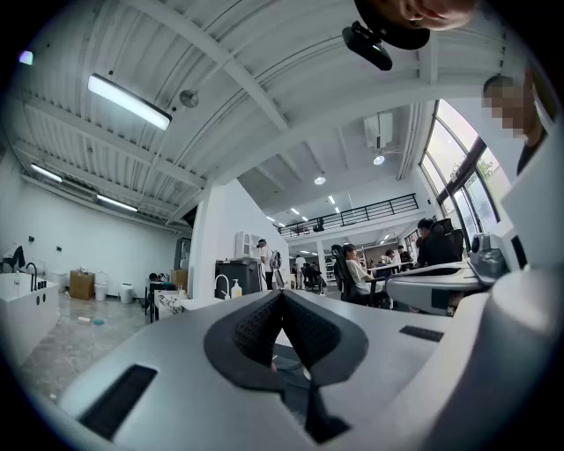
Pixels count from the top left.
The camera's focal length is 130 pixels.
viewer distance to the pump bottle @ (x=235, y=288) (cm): 125.3
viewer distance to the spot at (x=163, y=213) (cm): 330.7
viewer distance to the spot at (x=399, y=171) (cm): 517.2
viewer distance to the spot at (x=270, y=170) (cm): 682.5
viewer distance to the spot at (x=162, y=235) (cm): 356.5
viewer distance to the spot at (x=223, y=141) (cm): 162.1
